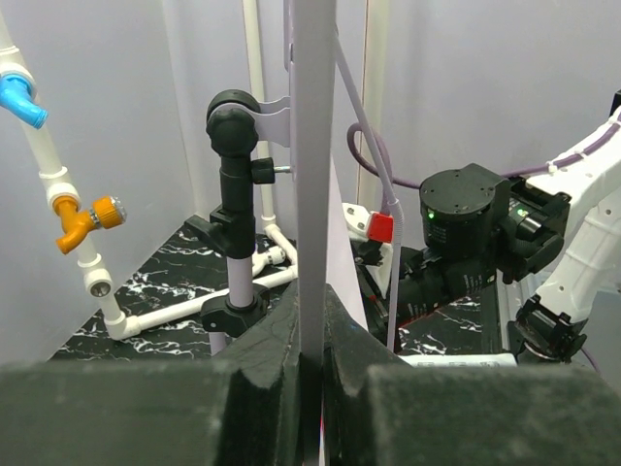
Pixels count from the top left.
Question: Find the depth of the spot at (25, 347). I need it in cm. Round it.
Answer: I'd say 66 centimeters.

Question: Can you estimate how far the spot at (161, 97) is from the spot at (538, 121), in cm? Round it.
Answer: They're about 74 centimeters apart.

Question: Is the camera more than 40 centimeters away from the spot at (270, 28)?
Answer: yes

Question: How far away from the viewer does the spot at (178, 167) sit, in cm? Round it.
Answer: Its depth is about 99 centimeters.

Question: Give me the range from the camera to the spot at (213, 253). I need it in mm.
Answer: 950 millimeters.

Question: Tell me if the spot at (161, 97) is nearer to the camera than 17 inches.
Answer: no

